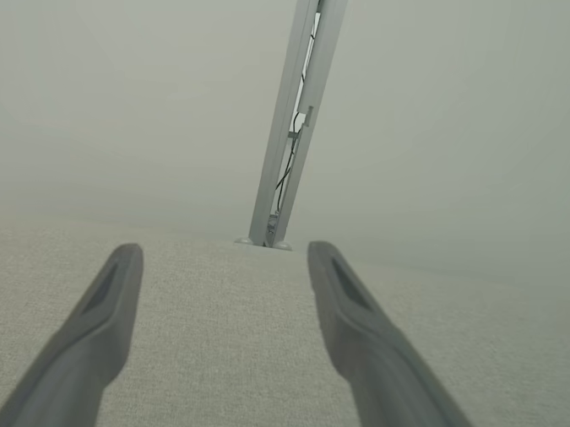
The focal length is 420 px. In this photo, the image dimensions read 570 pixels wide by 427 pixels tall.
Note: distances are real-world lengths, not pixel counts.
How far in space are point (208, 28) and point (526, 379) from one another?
1.924 feet

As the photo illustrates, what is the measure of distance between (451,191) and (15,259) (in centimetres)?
69.7

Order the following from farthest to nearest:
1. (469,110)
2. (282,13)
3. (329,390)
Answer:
(469,110) → (282,13) → (329,390)

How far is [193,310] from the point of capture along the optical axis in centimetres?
33.9

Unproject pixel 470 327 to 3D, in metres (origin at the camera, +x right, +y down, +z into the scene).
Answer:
(0.173, 0.108, 0.420)

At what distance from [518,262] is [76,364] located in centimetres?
92.6

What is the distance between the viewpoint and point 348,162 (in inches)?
29.52

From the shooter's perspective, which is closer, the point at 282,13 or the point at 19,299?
the point at 19,299

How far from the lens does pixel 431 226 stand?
0.813 metres

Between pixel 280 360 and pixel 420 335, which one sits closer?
pixel 280 360

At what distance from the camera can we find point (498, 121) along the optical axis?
29.15 inches

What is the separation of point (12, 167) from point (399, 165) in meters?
0.687

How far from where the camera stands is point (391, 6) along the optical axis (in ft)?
2.141

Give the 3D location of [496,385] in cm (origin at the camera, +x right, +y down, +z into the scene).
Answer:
(16.1, 13.2, 34.5)

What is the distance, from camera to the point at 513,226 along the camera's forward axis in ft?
2.706

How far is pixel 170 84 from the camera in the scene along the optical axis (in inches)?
25.68

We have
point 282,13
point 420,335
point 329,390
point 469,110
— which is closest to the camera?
point 329,390

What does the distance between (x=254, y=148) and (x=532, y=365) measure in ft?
1.597

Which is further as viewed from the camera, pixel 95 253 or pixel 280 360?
pixel 95 253

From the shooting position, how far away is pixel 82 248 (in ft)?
1.291

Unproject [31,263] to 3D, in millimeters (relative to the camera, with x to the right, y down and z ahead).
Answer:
(-228, 46, 350)

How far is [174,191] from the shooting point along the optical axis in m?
0.731

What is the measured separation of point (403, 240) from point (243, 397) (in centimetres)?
60.9
